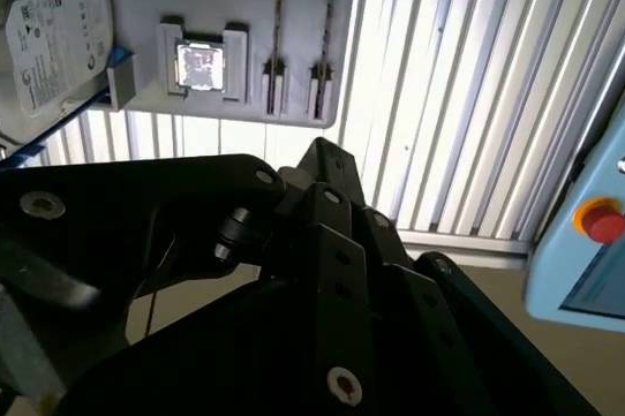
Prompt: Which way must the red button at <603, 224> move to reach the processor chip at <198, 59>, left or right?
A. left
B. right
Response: A

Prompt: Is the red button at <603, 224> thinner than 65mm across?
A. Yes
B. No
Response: A

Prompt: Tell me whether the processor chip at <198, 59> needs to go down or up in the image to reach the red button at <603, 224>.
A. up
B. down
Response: B

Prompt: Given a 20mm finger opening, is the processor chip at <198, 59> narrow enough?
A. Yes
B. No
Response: B

